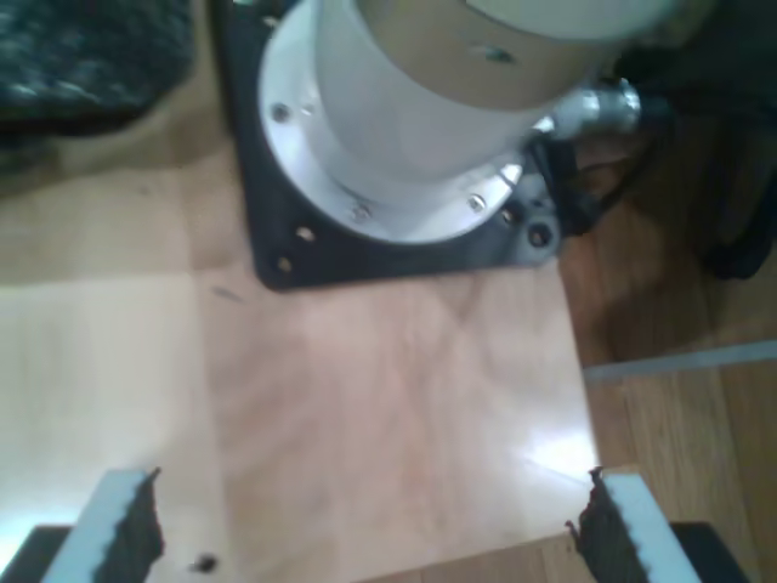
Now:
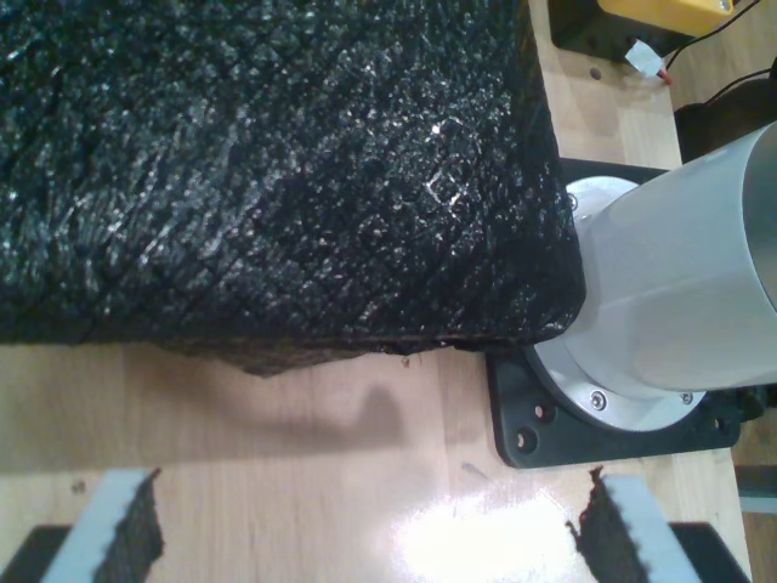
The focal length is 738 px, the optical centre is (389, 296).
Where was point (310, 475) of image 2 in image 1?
[34, 303]
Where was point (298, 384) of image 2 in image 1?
[18, 217]
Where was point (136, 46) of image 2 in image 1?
out of view
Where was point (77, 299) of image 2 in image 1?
out of view
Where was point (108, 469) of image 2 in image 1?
out of view
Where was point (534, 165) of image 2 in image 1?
out of view
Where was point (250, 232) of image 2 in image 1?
out of view
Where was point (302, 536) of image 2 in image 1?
[26, 359]
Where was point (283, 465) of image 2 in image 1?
[3, 294]
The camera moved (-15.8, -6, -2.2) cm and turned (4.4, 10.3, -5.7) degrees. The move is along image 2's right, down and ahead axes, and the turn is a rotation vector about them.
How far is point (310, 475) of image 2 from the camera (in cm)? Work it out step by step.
Match in image 1: (34, 303)
Lens distortion: small
Corrected for the turn = (34, 303) rotated by (-4.4, -10.3, 5.7) degrees = (-149, 317)
Shift in x = -149 − 310 = -459 px
Pixels from centre = -149 − 389 = -538 px
Depth = (focal length × move right − pixels from centre × move ahead) / shift = (738 × (-15.8) − (-538) × (-2.2)) / (-459) = (-11660.4 − 1183.6) / (-459) = -12844 / (-459) = 28.0 cm
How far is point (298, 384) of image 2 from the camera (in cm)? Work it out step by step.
Match in image 1: (18, 217)
Lens distortion: small
Corrected for the turn = (18, 217) rotated by (-4.4, -10.3, 5.7) degrees = (-154, 221)
Shift in x = -154 − 298 = -452 px
Pixels from centre = -154 − 389 = -543 px
Depth = (focal length × move right − pixels from centre × move ahead) / shift = (738 × (-15.8) − (-543) × (-2.2)) / (-452) = (-11660.4 − 1194.6) / (-452) = -12855 / (-452) = 28.4 cm
